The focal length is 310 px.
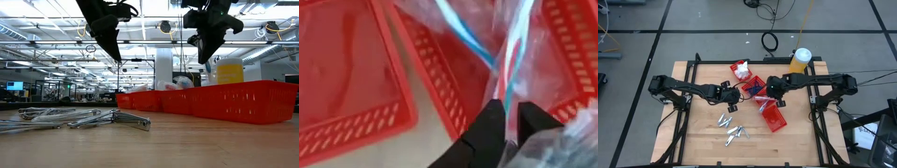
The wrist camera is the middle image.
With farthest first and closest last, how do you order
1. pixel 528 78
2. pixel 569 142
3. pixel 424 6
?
pixel 528 78 → pixel 424 6 → pixel 569 142

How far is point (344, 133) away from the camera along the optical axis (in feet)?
0.693

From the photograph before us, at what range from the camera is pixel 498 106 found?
3.91 inches

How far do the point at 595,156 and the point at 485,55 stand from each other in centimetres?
12.8

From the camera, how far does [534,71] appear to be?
0.228 metres

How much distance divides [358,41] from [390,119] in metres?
0.065

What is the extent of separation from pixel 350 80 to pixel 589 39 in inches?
6.68

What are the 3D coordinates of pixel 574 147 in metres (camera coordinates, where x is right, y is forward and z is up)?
(0.028, 0.069, -0.014)

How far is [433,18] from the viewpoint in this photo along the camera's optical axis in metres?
0.184

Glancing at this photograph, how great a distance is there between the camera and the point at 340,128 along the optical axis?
0.225 m

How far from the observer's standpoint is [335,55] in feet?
0.768

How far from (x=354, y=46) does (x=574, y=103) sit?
16.8 centimetres

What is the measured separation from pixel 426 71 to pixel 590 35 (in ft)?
0.348

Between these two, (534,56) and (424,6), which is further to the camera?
(534,56)

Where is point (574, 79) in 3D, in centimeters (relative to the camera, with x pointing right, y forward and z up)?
(9.4, 22.7, 0.3)

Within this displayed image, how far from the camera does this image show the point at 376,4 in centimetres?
17.7

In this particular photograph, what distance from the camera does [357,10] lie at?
230 mm

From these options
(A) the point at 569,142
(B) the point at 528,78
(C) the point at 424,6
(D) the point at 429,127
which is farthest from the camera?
(D) the point at 429,127

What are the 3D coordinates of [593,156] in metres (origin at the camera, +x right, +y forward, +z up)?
(0.031, 0.065, -0.015)

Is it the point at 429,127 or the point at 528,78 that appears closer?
the point at 528,78

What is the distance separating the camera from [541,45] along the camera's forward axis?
229 mm

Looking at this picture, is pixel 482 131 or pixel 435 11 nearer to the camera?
pixel 482 131

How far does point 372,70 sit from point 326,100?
3.9cm
